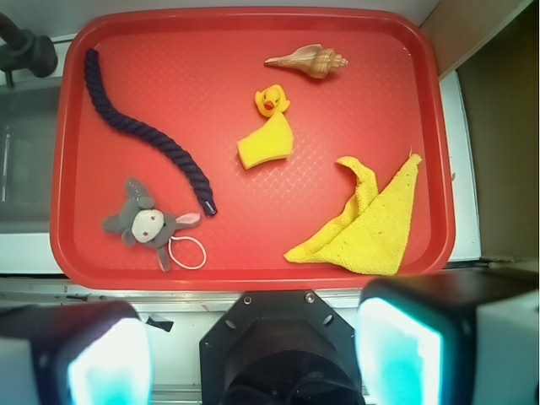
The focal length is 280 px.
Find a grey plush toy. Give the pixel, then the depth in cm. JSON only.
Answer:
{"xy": [144, 223], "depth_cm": 25.3}

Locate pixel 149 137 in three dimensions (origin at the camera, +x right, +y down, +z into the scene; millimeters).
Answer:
(-108, -70, 279)

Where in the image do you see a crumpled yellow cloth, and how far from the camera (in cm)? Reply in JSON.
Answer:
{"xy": [368, 224], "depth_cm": 27.0}

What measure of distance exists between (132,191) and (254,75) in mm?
175

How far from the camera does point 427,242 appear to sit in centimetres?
28.8

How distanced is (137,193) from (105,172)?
2.21 inches

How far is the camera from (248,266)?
0.282m

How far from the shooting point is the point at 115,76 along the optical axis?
29.2cm

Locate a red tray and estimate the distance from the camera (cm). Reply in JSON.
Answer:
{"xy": [252, 270], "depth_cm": 28.1}

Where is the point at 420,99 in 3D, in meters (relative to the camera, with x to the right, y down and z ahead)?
(0.182, -0.118, 0.297)

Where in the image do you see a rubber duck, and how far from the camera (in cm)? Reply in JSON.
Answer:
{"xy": [272, 100], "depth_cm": 28.3}

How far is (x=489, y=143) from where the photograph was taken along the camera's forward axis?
0.274 meters

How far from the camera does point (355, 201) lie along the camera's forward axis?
0.932 feet

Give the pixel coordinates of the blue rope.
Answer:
(143, 134)

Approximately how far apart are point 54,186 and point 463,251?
43.7 cm

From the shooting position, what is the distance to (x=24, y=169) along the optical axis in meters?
0.286

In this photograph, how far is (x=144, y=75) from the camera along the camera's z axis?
0.961ft

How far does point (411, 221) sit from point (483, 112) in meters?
0.141

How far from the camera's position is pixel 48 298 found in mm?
276

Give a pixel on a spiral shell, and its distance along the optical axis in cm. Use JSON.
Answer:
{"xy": [309, 62], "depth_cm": 28.3}
